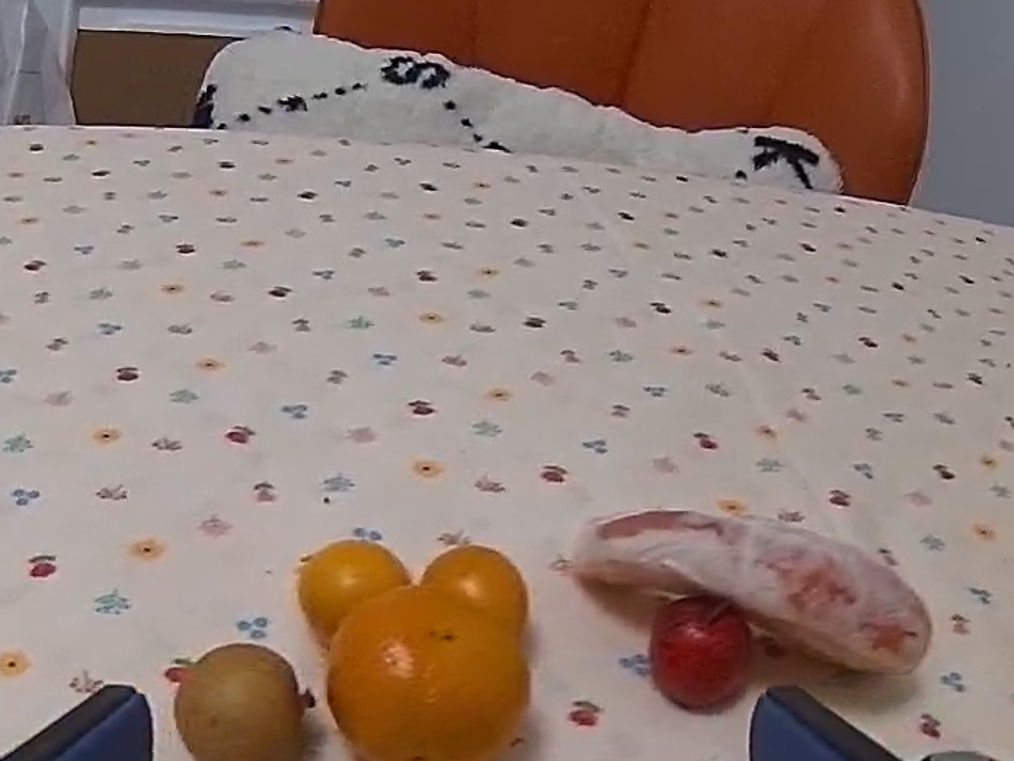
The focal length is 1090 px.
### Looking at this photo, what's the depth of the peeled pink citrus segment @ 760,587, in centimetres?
Close to 22.7 centimetres.

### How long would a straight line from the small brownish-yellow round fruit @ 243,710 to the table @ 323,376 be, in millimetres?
That's roughly 153 millimetres.

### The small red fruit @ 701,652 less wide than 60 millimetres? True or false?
True.

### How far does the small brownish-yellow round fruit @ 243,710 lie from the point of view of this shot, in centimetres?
It's about 19.7 centimetres away.

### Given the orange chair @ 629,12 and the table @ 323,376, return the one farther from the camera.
the orange chair

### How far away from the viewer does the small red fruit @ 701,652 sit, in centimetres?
Close to 23.5 centimetres.

